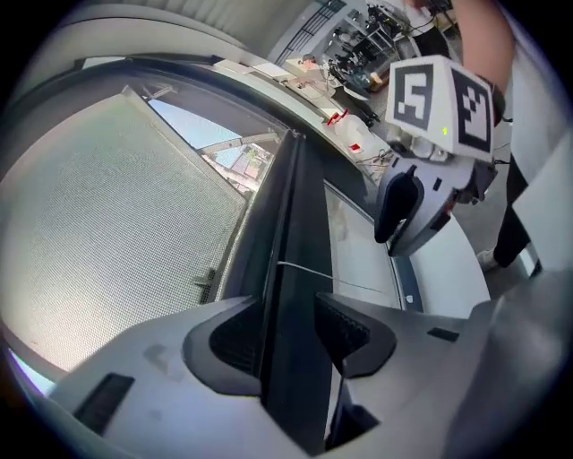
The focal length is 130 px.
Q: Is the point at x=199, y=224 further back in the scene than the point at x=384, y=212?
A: Yes
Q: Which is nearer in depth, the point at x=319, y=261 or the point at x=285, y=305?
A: The point at x=285, y=305
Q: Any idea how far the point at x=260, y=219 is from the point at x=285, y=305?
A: 8.7 centimeters
